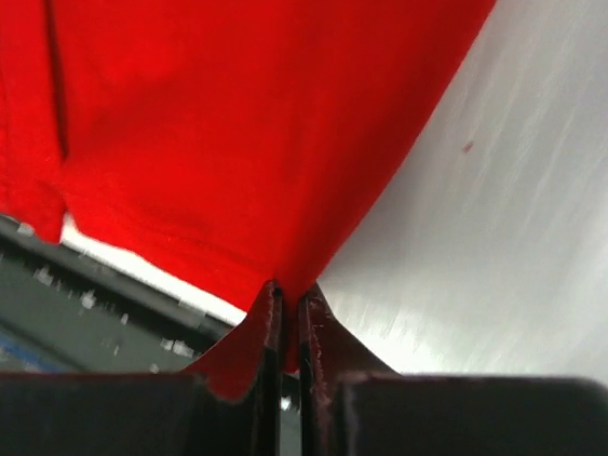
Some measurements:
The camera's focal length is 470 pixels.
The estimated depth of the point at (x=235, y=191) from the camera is 14.8 cm.
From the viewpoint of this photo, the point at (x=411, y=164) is 13.0 cm away.
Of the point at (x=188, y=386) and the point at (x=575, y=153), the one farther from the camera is the point at (x=575, y=153).
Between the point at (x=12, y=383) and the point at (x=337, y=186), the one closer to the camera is the point at (x=12, y=383).
